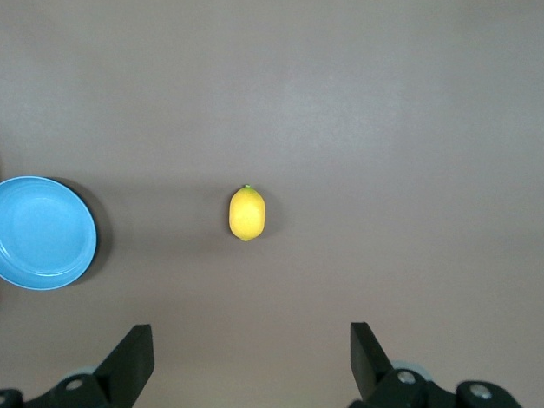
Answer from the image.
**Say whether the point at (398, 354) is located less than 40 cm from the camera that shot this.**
No.

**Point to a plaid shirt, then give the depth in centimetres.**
Can't see any plaid shirt.

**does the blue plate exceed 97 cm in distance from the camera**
No.

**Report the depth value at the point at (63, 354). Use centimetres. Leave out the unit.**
63.0

